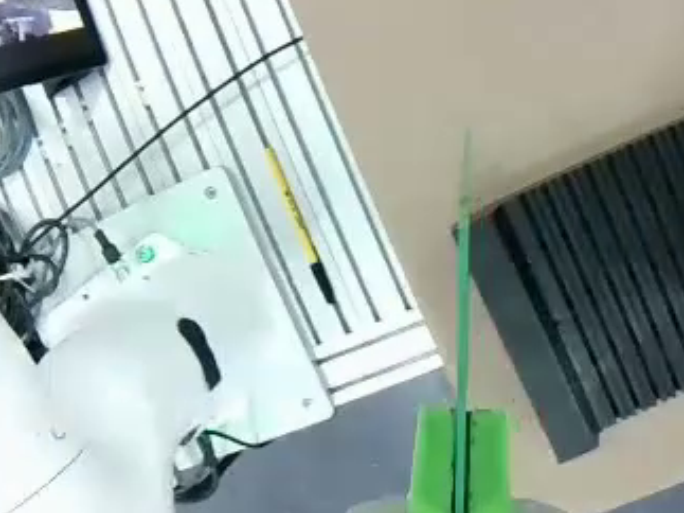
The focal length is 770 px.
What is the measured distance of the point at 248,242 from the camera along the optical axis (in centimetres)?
66.9

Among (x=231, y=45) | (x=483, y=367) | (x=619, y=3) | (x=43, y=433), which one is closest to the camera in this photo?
(x=43, y=433)

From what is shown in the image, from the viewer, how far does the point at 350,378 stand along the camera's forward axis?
69.4cm

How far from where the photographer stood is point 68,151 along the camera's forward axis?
2.282 feet

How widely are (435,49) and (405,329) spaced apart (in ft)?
0.90

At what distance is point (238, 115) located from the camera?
661 mm

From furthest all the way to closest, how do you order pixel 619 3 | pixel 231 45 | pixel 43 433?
pixel 231 45 > pixel 619 3 > pixel 43 433

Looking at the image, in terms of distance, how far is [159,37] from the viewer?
0.66 m

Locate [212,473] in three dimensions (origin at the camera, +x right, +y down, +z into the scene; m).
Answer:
(-0.124, 0.202, 0.687)

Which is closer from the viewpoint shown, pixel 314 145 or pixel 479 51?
pixel 479 51

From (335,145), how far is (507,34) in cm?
20.7

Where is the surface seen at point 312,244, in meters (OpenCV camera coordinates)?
(-0.027, -0.010, 0.672)

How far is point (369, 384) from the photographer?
0.69m

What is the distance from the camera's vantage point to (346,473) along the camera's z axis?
1518 mm

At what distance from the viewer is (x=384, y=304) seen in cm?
67.4

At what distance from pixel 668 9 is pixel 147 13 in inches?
17.71

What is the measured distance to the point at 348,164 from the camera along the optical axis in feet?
2.14

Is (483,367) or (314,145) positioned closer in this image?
(483,367)

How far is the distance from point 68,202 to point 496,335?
42.9cm

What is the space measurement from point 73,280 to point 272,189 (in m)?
0.21

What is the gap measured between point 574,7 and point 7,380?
0.42 m

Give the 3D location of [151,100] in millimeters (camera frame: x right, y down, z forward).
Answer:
(-177, -141, 674)
